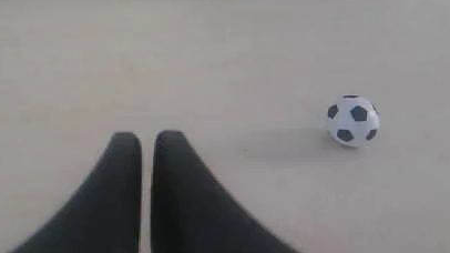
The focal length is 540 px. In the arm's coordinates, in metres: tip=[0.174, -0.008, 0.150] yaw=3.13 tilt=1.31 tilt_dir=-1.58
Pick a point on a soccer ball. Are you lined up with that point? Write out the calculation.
Soccer ball: pixel (351, 121)
Spot straight below the gripper: below the image
Offset right in the image ~ 0.134 m
Offset up in the image ~ 0.197 m
Image right, in the arm's axes = (cos(yaw), sin(yaw)) = (cos(3.13), sin(3.13)) = (-1.000, 0.012)
Image up, in the arm's axes = (-sin(yaw), cos(yaw)) = (-0.012, -1.000)
Move = offset right * image right + offset up * image up = 0.134 * (-1.000, 0.012) + 0.197 * (-0.012, -1.000) = (-0.136, -0.195) m
Target = tip + move = (0.174, -0.008) + (-0.136, -0.195) = (0.038, -0.203) m
Length of the move = sqrt((-0.136)**2 + (-0.195)**2) = 0.238 m
Lined up (within 0.02 m)? 0.238 >= 0.02, so no
